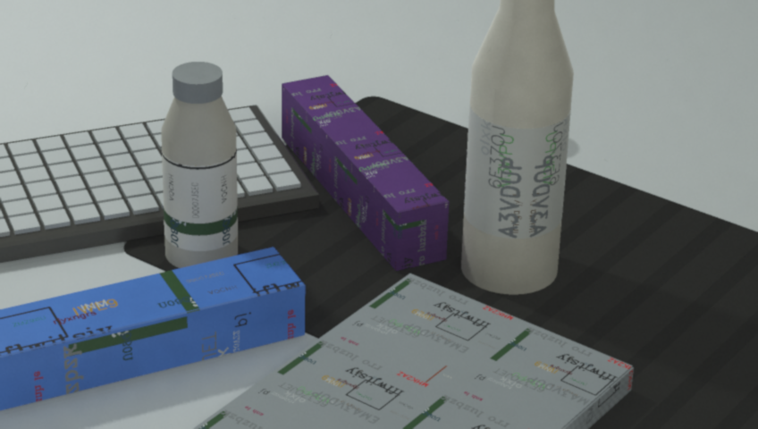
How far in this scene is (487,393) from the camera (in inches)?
44.08

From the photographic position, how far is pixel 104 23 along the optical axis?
5.096 feet

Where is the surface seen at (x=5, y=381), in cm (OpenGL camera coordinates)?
(-20.5, -9.2, -111.4)

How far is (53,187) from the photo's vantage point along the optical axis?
1301 mm

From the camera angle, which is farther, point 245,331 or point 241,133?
point 241,133

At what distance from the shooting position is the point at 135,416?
1.123 metres

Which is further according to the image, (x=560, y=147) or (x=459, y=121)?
(x=459, y=121)

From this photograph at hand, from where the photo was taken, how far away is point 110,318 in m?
1.139

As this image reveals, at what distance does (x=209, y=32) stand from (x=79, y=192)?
28.5 cm

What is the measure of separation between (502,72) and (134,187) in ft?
0.898

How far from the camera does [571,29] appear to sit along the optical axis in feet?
5.136

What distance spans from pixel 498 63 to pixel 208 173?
7.41 inches

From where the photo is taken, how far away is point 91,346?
1128mm

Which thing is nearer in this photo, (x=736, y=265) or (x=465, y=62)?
(x=736, y=265)

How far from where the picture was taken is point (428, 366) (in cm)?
114.0

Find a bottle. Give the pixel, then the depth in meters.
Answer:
[199,169], 1.213 meters

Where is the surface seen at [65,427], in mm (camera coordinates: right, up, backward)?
(-172, -117, -1113)

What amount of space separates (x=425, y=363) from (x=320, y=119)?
0.249 metres
